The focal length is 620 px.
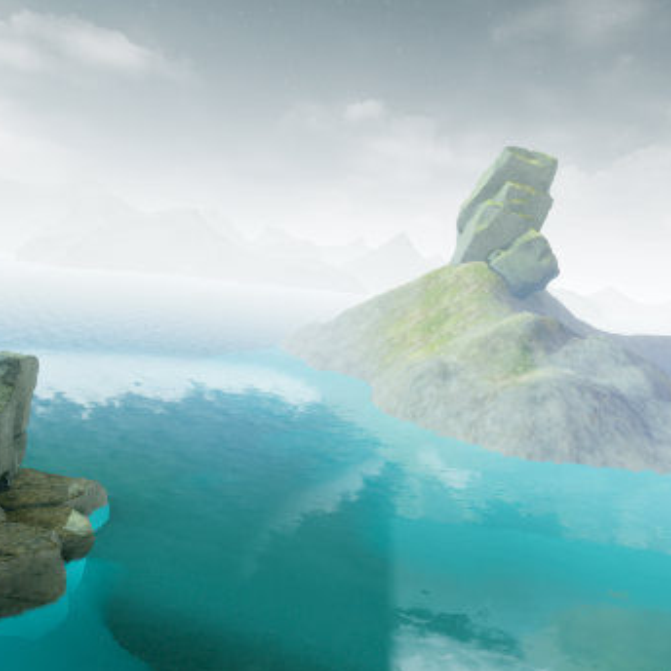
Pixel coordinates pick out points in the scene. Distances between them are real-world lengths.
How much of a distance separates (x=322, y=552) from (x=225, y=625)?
23.7 ft

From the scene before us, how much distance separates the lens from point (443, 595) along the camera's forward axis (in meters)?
30.0

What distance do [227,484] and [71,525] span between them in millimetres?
20679

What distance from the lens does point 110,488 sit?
4729cm

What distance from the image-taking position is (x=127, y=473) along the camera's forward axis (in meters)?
49.1

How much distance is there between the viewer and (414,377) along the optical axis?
46.5 metres

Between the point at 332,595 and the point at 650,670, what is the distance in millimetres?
14762

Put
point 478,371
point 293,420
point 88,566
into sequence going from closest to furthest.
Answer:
point 88,566 → point 478,371 → point 293,420

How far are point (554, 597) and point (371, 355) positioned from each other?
113 ft

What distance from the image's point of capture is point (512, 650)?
1092 inches

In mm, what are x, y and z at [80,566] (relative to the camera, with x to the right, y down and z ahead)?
(-8235, 7509, 20056)

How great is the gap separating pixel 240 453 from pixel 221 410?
11737 millimetres

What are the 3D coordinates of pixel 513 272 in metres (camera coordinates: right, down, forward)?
(18.41, -6.42, 64.68)

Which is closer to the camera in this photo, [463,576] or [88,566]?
[88,566]

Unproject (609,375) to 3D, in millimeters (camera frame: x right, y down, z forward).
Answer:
(20272, 3052, 46332)

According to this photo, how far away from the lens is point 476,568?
3117cm

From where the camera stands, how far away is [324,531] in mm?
36497

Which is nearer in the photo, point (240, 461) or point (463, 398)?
point (463, 398)

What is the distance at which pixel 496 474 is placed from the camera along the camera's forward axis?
36810mm

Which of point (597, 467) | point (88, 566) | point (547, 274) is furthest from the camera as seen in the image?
point (547, 274)

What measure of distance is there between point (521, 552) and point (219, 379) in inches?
1655

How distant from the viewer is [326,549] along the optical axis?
34.7 meters

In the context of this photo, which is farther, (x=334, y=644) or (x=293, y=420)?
(x=293, y=420)
